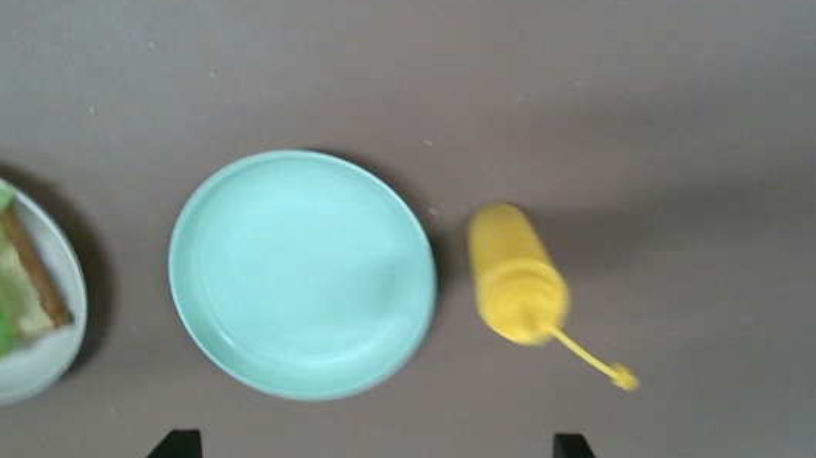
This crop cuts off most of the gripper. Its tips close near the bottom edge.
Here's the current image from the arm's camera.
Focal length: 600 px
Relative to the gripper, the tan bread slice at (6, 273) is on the left.
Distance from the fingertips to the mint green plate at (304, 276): 31.6 cm.
